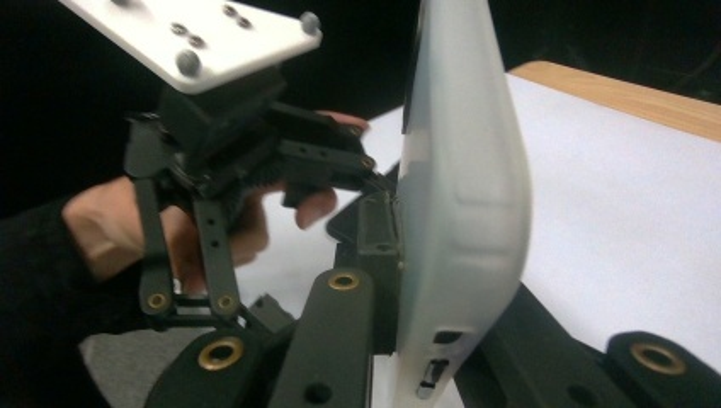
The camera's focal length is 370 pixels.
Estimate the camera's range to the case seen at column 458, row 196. Estimated at 49 mm.
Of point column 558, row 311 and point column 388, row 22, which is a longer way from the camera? That's point column 388, row 22.
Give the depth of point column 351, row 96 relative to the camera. Approximately 1074 mm.
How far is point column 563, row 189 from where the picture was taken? Estimated at 347 mm.
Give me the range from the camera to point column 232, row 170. Somewhere near 157 mm.
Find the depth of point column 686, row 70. Roughly 1201 mm.
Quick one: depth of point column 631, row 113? Close to 437 mm.
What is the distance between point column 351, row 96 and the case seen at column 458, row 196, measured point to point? About 1073 mm, straight-line.
